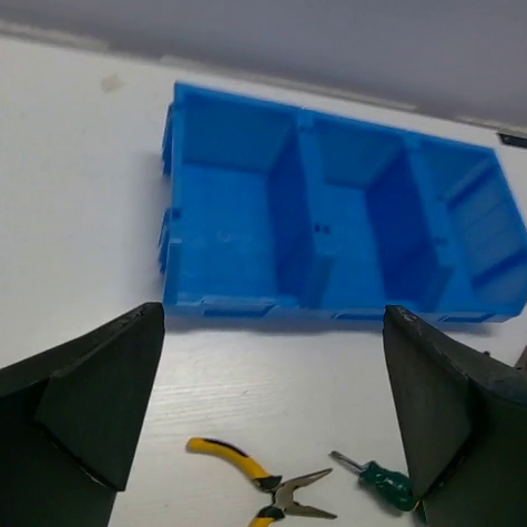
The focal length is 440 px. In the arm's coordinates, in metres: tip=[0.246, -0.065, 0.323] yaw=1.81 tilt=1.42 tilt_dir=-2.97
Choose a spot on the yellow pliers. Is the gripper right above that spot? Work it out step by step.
Yellow pliers: at (284, 505)
Going straight down, the gripper lands at: (157, 439)
Offset right in the image ≈ 0.126 m
Offset up in the image ≈ -0.053 m
Image right, in the arm's axes = (cos(yaw), sin(yaw)) = (cos(1.81), sin(1.81)) = (-0.237, 0.972)
Image up, in the arm's axes = (-sin(yaw), cos(yaw)) = (-0.972, -0.237)
Move = offset right × image right + offset up × image up = 0.126 × (-0.237, 0.972) + (-0.053) × (-0.972, -0.237) = (0.022, 0.135) m
Goal = tip + move = (0.246, -0.065) + (0.022, 0.135) = (0.268, 0.070) m
Distance to move = √(0.022² + 0.135²) = 0.137 m
Lined up (within 0.02 m)? 0.137 ≥ 0.02, so no
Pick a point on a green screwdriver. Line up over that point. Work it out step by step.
Green screwdriver: at (392, 485)
Going straight down, the gripper lands at: (157, 439)
Offset right in the image ≈ 0.234 m
Offset up in the image ≈ -0.034 m
Image right, in the arm's axes = (cos(yaw), sin(yaw)) = (cos(1.81), sin(1.81)) = (-0.237, 0.972)
Image up, in the arm's axes = (-sin(yaw), cos(yaw)) = (-0.972, -0.237)
Move = offset right × image right + offset up × image up = 0.234 × (-0.237, 0.972) + (-0.034) × (-0.972, -0.237) = (-0.022, 0.236) m
Goal = tip + move = (0.246, -0.065) + (-0.022, 0.236) = (0.224, 0.171) m
Distance to move = √((-0.022)² + 0.236²) = 0.237 m
Lined up before the move (within 0.02 m)? 0.237 ≥ 0.02, so no
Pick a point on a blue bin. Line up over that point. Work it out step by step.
Blue bin: at (303, 213)
Going straight down, the gripper lands at: (157, 439)
Offset right in the image ≈ 0.109 m
Offset up in the image ≈ 0.223 m
Image right, in the arm's axes = (cos(yaw), sin(yaw)) = (cos(1.81), sin(1.81)) = (-0.237, 0.972)
Image up, in the arm's axes = (-sin(yaw), cos(yaw)) = (-0.972, -0.237)
Move = offset right × image right + offset up × image up = 0.109 × (-0.237, 0.972) + 0.223 × (-0.972, -0.237) = (-0.243, 0.053) m
Goal = tip + move = (0.246, -0.065) + (-0.243, 0.053) = (0.003, -0.012) m
Distance to move = √((-0.243)² + 0.053²) = 0.249 m
Lined up before the move (within 0.02 m)? 0.249 ≥ 0.02, so no
